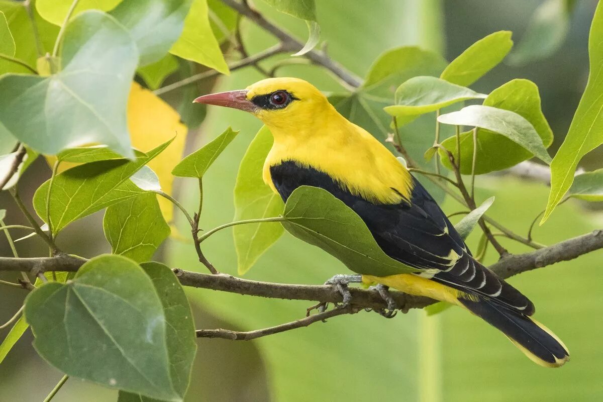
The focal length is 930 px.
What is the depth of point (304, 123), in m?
0.48
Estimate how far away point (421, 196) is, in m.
0.46
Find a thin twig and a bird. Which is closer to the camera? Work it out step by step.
Thin twig: at (274, 328), depth ~ 35.5 cm
Bird: at (383, 206), depth ~ 44.4 cm
Comparison: 35.5 < 44.4
Closer to the camera: thin twig
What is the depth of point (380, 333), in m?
0.61
